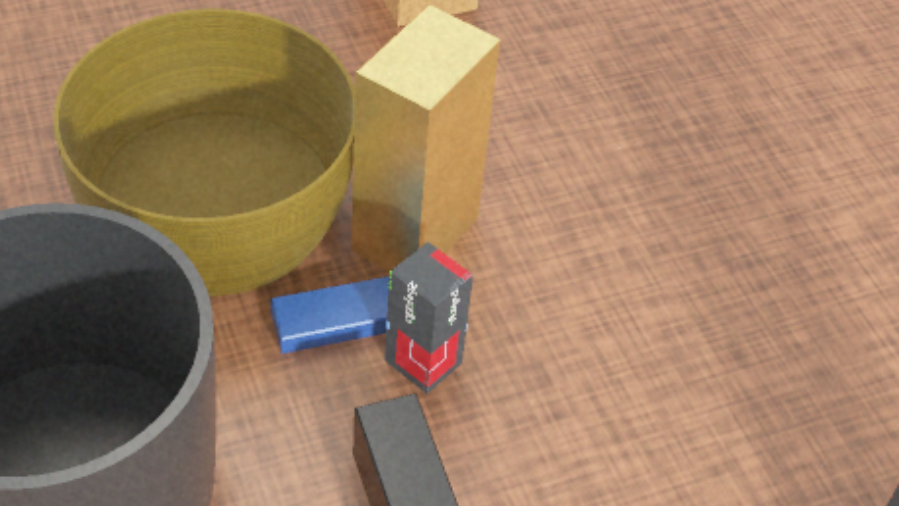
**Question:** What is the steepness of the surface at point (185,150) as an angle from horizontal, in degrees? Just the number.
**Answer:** 0

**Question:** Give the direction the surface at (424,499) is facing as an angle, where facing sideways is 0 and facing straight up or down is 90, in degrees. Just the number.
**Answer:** 90

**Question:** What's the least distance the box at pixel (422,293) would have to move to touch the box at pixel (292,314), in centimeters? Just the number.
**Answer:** 0.4

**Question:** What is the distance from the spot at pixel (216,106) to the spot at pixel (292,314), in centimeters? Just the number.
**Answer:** 12.3

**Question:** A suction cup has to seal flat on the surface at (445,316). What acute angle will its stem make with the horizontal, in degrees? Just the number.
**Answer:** 0

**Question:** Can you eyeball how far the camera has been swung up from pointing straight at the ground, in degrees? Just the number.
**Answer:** 40

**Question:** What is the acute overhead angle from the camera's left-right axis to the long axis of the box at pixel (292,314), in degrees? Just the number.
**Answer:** 17

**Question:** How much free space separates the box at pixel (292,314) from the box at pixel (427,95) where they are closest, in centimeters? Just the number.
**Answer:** 0.6

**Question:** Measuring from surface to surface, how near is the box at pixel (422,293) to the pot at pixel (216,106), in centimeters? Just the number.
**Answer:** 4.7

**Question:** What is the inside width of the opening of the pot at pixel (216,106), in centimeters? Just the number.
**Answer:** 11.8

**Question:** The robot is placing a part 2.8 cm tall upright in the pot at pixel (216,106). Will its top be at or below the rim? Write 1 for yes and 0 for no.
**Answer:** 1

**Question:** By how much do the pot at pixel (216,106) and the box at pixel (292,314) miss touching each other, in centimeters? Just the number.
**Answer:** 0.9

